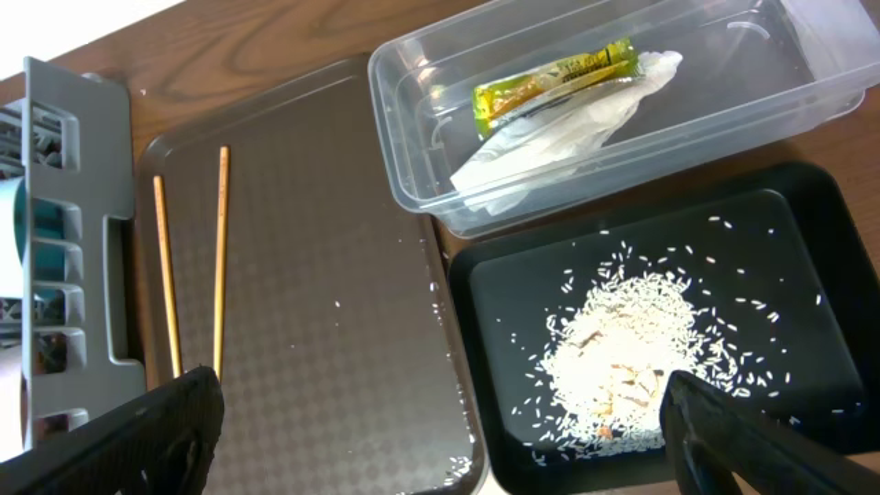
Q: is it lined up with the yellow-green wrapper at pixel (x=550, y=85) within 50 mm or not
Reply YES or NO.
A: NO
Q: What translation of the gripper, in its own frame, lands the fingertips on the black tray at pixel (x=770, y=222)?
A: right by 248 mm, down by 50 mm and forward by 238 mm
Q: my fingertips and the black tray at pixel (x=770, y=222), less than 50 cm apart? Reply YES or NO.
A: YES
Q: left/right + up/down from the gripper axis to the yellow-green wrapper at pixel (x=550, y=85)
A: right by 91 mm and up by 39 mm
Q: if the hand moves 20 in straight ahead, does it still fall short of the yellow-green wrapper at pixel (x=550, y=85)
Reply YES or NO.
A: NO
